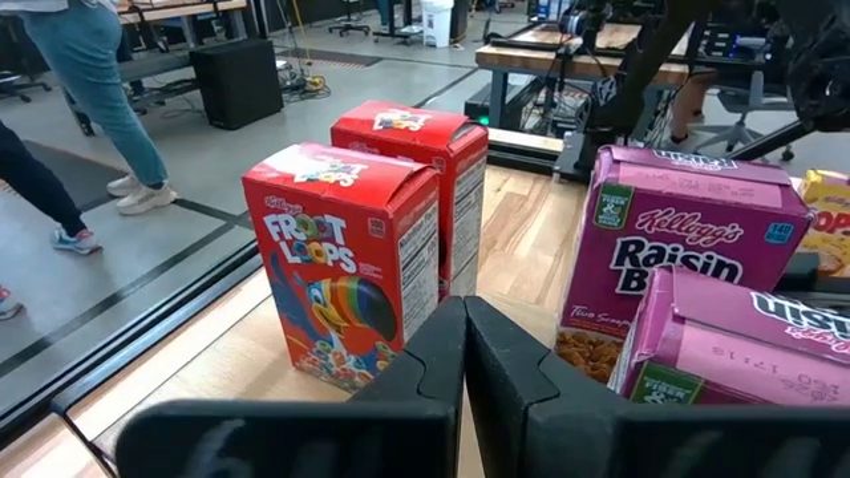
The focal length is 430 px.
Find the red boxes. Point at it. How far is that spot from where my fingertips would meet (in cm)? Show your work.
Where the fingertips would meet: at (467, 318), depth ≈ 11.0 cm
Red boxes: at (348, 271), depth ≈ 17.8 cm
Ahead = object depth - fingertip depth = 17.8 - 11.0 = 6.8 cm
Right of the fingertips ≈ -4.3 cm
Down from the fingertips ≈ -0.7 cm
Distance = √(ahead² + right² + down²) = √(6.8² + (-4.3)² + (-0.7)²) = 8.1 cm
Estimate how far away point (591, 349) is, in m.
0.214
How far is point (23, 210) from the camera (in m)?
2.354
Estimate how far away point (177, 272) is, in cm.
190.4
